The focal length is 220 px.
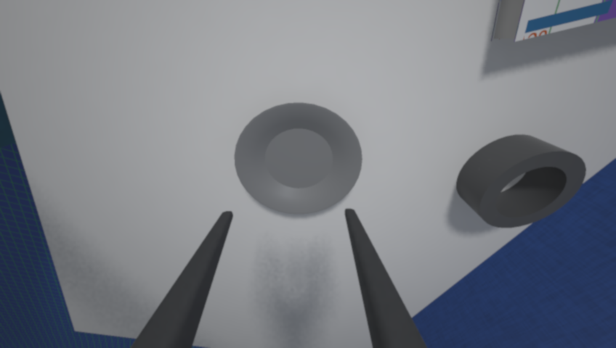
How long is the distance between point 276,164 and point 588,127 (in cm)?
39.0

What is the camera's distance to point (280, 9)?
0.651 feet

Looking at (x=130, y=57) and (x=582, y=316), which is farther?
(x=582, y=316)

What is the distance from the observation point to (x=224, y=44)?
21.2 cm

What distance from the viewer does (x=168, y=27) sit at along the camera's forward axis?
8.01 inches

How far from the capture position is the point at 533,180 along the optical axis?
0.29 metres

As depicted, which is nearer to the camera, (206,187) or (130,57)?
(130,57)

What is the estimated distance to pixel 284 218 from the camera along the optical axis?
335 mm

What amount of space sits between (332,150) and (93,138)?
0.935 ft

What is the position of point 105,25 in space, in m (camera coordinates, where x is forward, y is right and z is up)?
(0.201, -0.187, 0.138)

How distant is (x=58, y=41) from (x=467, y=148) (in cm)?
45.8

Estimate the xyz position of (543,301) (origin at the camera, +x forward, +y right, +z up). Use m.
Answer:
(0.488, 0.529, -0.288)

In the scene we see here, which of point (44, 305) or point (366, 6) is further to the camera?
point (44, 305)

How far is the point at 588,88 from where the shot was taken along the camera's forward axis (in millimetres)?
244

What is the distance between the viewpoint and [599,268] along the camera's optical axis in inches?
16.93

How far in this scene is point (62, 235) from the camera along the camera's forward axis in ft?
1.11

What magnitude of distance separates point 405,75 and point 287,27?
13.0cm
